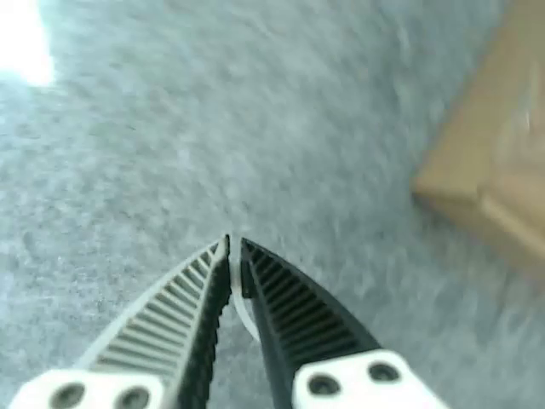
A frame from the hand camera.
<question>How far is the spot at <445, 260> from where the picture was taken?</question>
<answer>192 millimetres</answer>
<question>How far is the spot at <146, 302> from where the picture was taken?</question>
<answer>100 millimetres</answer>
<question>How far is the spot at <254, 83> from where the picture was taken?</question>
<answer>174 millimetres</answer>
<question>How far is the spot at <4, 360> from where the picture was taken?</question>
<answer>176 millimetres</answer>
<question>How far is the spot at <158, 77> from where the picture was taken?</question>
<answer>171 millimetres</answer>
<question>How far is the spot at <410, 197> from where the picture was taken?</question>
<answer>186 millimetres</answer>
